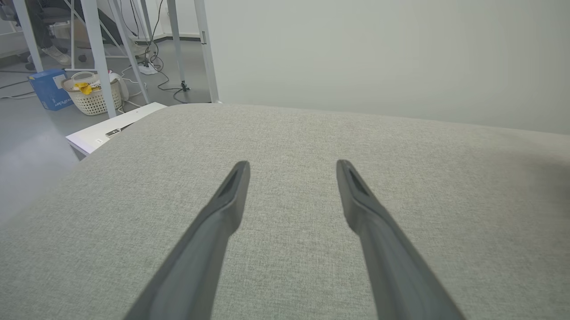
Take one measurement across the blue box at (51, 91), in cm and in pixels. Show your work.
True size ~ 19.6 cm
Edges: (45, 70), (58, 110)
Size in pixels = sqrt((58 - 45)**2 + (110 - 70)**2) = 42 px
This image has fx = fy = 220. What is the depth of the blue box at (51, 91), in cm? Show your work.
Depth = focal length * true size / size in pixels = 220 * 19.6 / 42 = 102.7 cm
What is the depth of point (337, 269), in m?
0.169
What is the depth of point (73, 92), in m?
0.962
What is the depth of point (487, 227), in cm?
19.7
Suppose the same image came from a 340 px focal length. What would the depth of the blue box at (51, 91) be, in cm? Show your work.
Depth = focal length * true size / size in pixels = 340 * 19.6 / 42 = 158.7 cm
